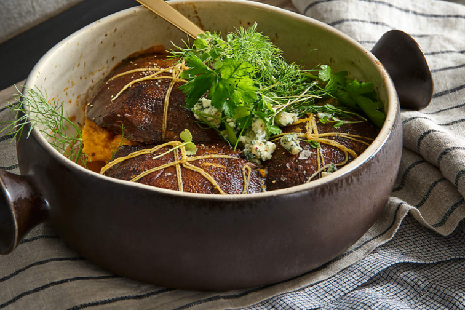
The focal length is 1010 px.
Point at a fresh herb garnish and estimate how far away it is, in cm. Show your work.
Position in the image: (264, 84)
Edge pixels: (170, 53), (381, 108)
Span in pixels = √((381 - 170)² + (108 - 53)²) = 218 px
Actual span ≈ 13.5 cm
Depth = focal length × actual span / span in pixels = 1010 × 13.5 / 218 = 62.5 cm
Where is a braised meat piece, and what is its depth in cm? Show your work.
Position in the image: (189, 176)
Edge pixels: (108, 164), (261, 176)
Span in pixels = √((261 - 108)² + (176 - 164)²) = 153 px
Actual span ≈ 8.7 cm
Depth = focal length × actual span / span in pixels = 1010 × 8.7 / 153 = 57.4 cm
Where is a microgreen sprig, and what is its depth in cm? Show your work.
Position in the image: (184, 144)
Edge pixels: (154, 159), (192, 140)
Span in pixels = √((192 - 154)² + (159 - 140)²) = 42 px
Actual span ≈ 2.5 cm
Depth = focal length × actual span / span in pixels = 1010 × 2.5 / 42 = 60.1 cm
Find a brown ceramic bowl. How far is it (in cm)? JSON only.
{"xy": [186, 216], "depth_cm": 53.1}
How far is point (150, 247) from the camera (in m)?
0.545
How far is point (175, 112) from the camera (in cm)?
62.0
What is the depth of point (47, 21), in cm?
85.2
